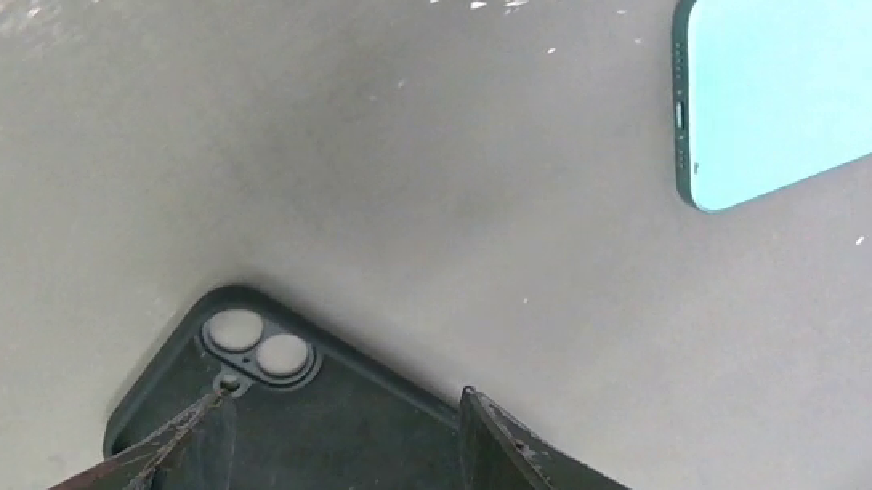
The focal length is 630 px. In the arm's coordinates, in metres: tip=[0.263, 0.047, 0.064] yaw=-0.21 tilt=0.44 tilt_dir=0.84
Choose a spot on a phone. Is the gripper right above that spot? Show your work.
Phone: pixel (773, 32)
Spot straight below the gripper: (308, 307)
Error right in the image ≈ 0.135 m
Error up in the image ≈ 0.079 m
Image right, in the arm's axes = (cos(yaw), sin(yaw)) = (cos(-0.21), sin(-0.21)) = (0.978, -0.208)
Image up, in the arm's axes = (-sin(yaw), cos(yaw)) = (0.208, 0.978)
Move = error right × image right + error up × image up = 0.135 × (0.978, -0.208) + 0.079 × (0.208, 0.978) = (0.148, 0.049) m
Target = tip + move = (0.263, 0.047) + (0.148, 0.049) = (0.411, 0.096) m
Length of the move = √(0.148² + 0.049²) = 0.156 m
Lined up (within 0.02 m)? 0.156 ≥ 0.02, so no
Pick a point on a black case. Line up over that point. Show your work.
Black case: pixel (347, 457)
Spot straight below the gripper: (308, 307)
Error right in the image ≈ 0.012 m
Error up in the image ≈ -0.060 m
Image right, in the arm's axes = (cos(yaw), sin(yaw)) = (cos(-0.21), sin(-0.21)) = (0.978, -0.208)
Image up, in the arm's axes = (-sin(yaw), cos(yaw)) = (0.208, 0.978)
Move = error right × image right + error up × image up = 0.012 × (0.978, -0.208) + (-0.060) × (0.208, 0.978) = (-0.001, -0.061) m
Target = tip + move = (0.263, 0.047) + (-0.001, -0.061) = (0.262, -0.014) m
Length of the move = √((-0.001)² + (-0.061)²) = 0.061 m
Lined up already (within 0.02 m)? 0.061 ≥ 0.02, so no
